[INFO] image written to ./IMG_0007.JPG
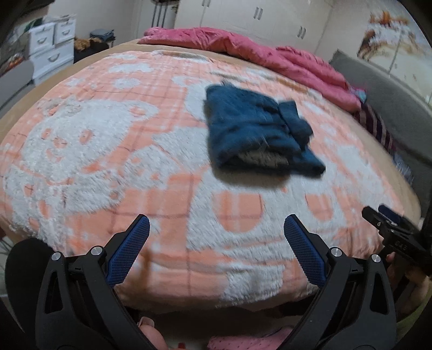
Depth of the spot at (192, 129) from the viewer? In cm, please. 23.3 cm
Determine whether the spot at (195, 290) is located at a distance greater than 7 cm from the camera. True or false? True
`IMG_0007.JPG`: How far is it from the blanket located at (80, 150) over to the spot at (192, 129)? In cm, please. 15.8 cm
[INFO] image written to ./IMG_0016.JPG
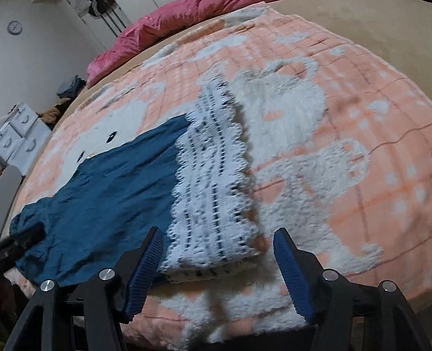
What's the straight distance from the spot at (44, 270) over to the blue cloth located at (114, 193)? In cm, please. 19.8 cm
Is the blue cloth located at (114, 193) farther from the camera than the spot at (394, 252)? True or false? True
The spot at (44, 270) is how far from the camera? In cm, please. 24.2 cm
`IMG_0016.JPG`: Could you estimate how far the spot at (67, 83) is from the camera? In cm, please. 197.2 cm
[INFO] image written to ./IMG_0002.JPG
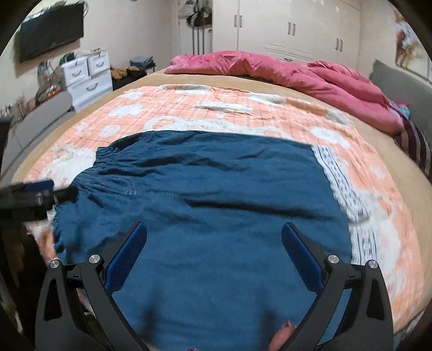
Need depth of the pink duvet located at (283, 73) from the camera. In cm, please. 74.5 cm
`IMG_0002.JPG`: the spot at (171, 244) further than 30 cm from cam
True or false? False
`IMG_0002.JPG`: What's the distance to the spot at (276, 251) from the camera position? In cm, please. 16.9 cm
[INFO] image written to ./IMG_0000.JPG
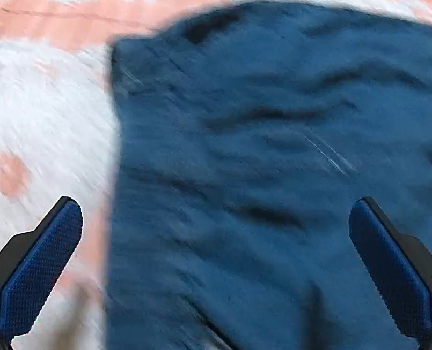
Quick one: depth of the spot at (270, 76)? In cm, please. 20.7 cm
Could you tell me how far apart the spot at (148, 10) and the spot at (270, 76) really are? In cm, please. 12.5 cm
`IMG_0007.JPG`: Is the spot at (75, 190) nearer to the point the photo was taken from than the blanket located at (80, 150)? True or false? True
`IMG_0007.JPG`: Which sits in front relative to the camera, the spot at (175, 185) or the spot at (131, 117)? The spot at (175, 185)
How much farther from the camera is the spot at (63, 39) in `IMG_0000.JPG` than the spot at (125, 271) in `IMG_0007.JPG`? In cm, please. 15.0 cm
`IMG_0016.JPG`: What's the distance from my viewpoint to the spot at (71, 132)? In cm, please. 61.5 cm
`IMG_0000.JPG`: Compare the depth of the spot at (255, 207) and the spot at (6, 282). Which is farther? The spot at (255, 207)
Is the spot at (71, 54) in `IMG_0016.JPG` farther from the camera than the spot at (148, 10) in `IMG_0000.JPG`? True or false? True
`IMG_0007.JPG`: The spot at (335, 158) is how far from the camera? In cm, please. 30.4 cm
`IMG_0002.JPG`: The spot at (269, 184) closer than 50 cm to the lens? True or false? True
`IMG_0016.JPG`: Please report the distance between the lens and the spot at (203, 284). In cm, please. 14.5 cm
